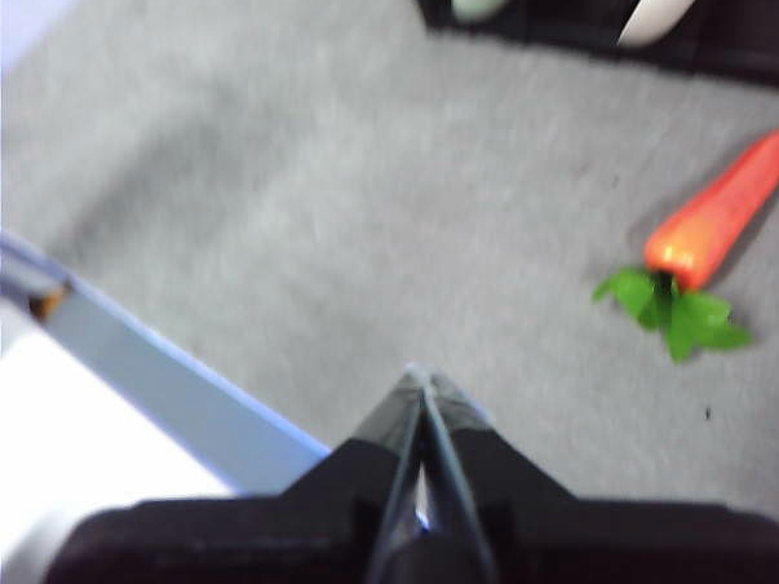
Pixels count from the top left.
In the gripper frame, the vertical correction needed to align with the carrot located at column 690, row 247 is 35mm down.
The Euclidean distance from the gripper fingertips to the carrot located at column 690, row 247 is 254mm.
